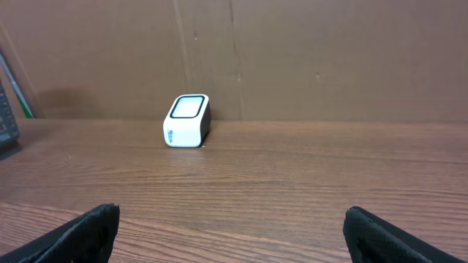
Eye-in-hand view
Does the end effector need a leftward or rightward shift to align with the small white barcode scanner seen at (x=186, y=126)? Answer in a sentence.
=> The side of the gripper that the small white barcode scanner seen at (x=186, y=126) is on is the left.
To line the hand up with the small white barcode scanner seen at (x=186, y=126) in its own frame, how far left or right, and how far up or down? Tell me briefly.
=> It's 10.2 centimetres to the left and 13.5 centimetres down.
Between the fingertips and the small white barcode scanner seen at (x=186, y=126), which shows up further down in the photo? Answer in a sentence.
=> The fingertips are further down in the photo.
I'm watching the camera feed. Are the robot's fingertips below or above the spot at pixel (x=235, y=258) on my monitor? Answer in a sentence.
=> The robot's fingertips appear above the spot at pixel (x=235, y=258) in the image.
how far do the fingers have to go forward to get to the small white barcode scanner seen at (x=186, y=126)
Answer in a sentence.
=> The forward offset of the small white barcode scanner seen at (x=186, y=126) from the gripper's fingertips along the gripper's axis is 40.0 centimetres.
